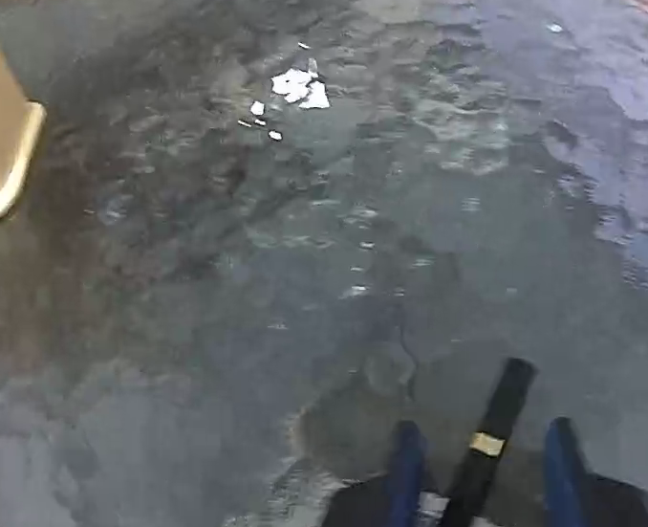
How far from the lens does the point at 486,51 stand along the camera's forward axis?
0.205m

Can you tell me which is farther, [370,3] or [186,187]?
[370,3]

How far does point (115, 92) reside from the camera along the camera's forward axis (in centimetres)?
24.7

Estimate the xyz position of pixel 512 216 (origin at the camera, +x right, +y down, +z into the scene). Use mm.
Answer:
(54, -14, 163)

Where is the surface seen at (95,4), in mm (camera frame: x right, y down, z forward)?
(-144, -149, 308)

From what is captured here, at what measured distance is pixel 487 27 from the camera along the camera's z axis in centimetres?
21.2

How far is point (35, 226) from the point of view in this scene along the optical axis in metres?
0.214

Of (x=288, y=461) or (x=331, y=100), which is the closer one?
(x=288, y=461)

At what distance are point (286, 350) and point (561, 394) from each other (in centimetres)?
7.3

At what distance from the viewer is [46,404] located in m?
0.170

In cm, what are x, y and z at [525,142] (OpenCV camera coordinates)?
(6.3, -3.9, 17.7)

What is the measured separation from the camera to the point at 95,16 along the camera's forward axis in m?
0.298

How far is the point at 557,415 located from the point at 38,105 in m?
0.243

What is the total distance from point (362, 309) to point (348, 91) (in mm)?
89

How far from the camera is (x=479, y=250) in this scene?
0.160 meters

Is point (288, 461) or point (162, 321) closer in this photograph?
point (288, 461)

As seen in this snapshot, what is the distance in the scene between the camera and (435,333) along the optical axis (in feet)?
0.494

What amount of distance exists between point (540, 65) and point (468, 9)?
1.84 inches

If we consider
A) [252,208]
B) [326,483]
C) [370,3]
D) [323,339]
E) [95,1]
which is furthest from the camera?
[95,1]

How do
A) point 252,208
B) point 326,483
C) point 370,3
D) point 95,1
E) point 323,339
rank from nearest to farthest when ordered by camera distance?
point 326,483
point 323,339
point 252,208
point 370,3
point 95,1

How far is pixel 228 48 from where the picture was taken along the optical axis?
24.2 centimetres

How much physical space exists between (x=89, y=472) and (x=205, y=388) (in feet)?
0.147

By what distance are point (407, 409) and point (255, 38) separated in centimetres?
17.3
